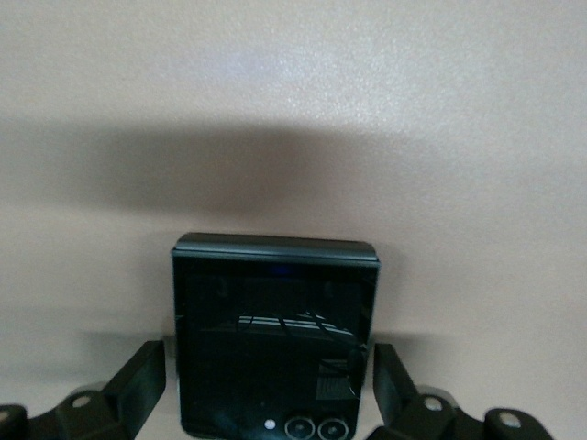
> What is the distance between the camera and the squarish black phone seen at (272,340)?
13.0cm
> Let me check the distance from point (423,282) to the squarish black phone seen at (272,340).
6.3cm
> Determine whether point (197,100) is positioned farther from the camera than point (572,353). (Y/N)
N
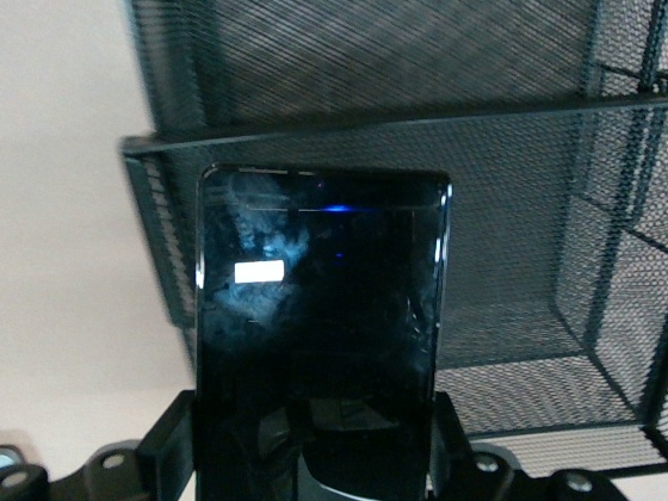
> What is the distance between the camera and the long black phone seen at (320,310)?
12.9cm
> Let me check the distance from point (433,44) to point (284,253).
22.0cm
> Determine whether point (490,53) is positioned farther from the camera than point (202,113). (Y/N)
Y
